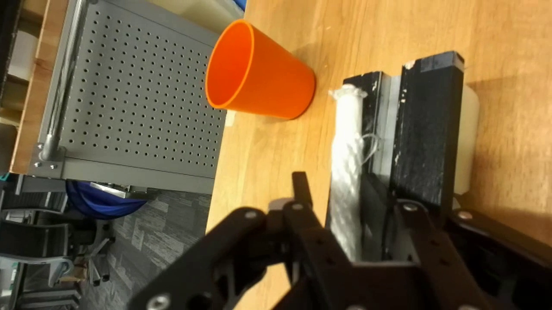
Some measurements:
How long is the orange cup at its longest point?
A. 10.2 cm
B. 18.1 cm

A. 10.2 cm

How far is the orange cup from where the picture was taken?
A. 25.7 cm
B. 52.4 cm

A. 25.7 cm

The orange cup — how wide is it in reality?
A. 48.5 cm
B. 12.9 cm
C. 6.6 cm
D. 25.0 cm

C. 6.6 cm

